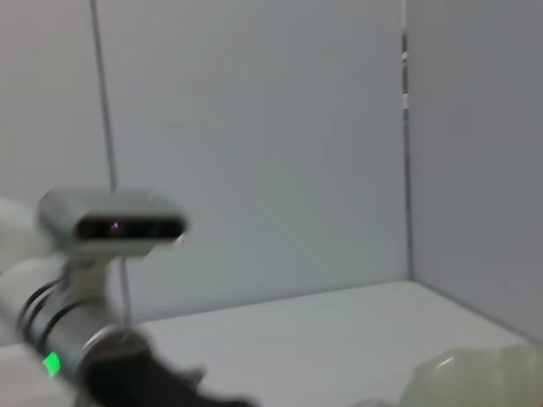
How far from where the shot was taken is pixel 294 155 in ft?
3.021

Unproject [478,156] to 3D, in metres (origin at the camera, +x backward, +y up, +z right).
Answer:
(-0.830, 0.055, 0.244)

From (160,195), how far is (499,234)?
1.338ft

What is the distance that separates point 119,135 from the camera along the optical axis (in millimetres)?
840

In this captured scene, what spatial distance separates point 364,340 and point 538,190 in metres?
0.251

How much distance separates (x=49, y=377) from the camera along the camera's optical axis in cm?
73.6

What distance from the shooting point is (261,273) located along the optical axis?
0.941 m

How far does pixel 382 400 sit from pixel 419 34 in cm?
48.1

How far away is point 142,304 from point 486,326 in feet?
1.380

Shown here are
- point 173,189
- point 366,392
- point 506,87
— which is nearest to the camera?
point 366,392

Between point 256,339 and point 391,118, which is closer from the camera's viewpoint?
point 256,339

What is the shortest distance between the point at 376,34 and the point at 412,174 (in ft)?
0.650

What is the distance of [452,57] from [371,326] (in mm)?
339

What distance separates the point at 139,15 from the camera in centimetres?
81.7

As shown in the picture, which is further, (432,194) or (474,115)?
(432,194)

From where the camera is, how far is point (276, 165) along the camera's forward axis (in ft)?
3.003

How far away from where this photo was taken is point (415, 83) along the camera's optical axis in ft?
3.064

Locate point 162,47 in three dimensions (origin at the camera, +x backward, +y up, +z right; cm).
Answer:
(-83.4, 18.6, -13.0)

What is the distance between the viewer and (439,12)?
858 mm

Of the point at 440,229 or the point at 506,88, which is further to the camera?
the point at 440,229

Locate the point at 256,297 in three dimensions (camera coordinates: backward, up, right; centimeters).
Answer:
(-94.6, -12.7, -2.0)

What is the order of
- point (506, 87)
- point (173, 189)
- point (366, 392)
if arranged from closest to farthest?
point (366, 392)
point (506, 87)
point (173, 189)

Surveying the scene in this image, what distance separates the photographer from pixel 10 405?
2.233ft
